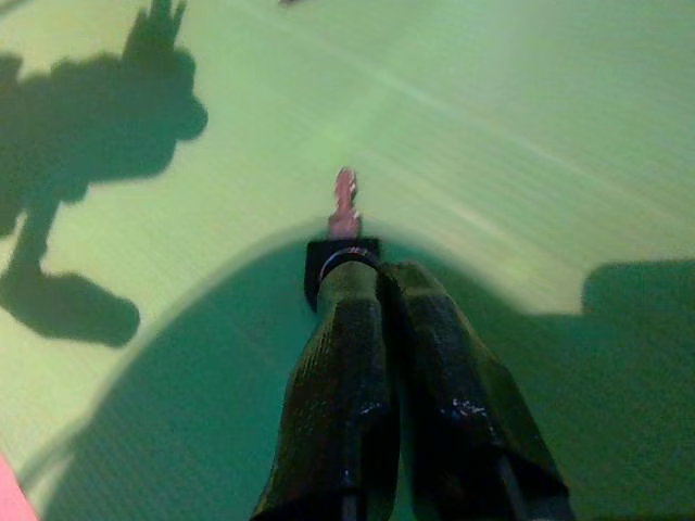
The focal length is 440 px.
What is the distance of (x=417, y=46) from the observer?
0.435ft

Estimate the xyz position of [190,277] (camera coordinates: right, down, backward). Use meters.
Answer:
(-0.047, 0.007, -0.132)

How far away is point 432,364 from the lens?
6.4 centimetres

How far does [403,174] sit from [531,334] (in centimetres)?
5.4

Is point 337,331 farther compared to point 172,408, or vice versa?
point 172,408

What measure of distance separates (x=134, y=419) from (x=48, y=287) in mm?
62

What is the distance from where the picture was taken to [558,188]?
108 mm

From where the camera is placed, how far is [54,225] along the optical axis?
158 mm

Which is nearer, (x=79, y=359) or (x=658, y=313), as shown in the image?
(x=658, y=313)

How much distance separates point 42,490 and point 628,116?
0.610ft

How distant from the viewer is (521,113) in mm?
116

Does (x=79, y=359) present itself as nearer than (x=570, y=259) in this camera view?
No

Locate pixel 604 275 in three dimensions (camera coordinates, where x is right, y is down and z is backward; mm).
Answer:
(59, 5, -99)

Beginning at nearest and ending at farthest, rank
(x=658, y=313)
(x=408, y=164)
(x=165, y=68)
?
(x=658, y=313) → (x=408, y=164) → (x=165, y=68)

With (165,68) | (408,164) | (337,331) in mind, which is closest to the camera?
(337,331)

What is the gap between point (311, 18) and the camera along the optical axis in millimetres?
149

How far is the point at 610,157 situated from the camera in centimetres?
10.6

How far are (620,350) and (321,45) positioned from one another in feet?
0.407

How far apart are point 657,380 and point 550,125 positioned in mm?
65

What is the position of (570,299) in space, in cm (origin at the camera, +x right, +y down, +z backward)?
(5.2, 1.0, -9.9)

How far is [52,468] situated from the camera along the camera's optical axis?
124 millimetres

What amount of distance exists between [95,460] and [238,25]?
150mm

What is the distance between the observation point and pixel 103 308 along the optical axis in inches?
5.45
